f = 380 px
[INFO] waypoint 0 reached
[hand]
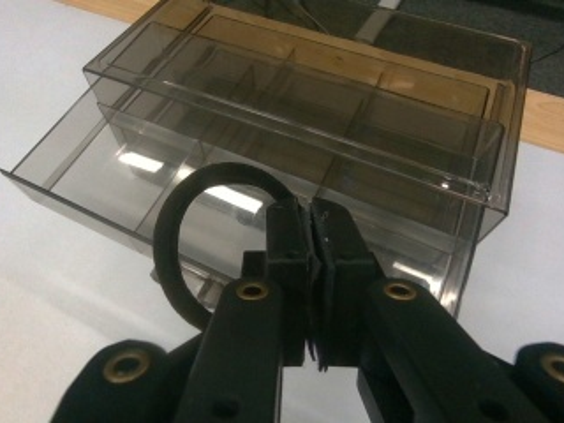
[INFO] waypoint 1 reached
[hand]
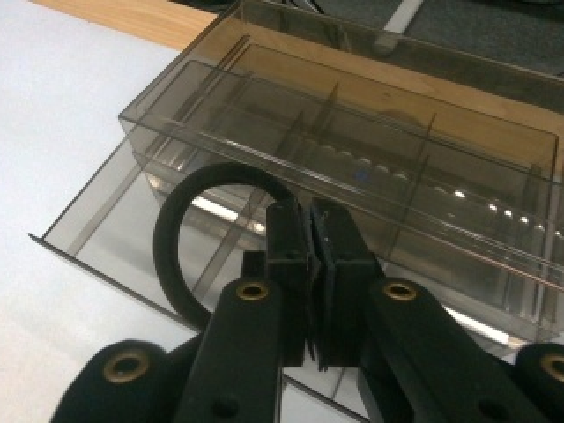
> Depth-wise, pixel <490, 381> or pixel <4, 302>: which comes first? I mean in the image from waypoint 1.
pixel <490, 381>
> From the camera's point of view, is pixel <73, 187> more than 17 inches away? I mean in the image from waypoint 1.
no
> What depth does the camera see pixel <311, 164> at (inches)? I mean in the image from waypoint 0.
7.9 inches
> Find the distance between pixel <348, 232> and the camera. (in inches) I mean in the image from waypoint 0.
3.6 inches
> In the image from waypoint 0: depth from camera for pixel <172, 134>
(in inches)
8.6 inches
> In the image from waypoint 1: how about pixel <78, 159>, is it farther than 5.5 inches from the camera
yes
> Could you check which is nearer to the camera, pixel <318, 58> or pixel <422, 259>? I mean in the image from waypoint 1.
pixel <422, 259>
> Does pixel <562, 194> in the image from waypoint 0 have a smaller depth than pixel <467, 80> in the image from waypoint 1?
no
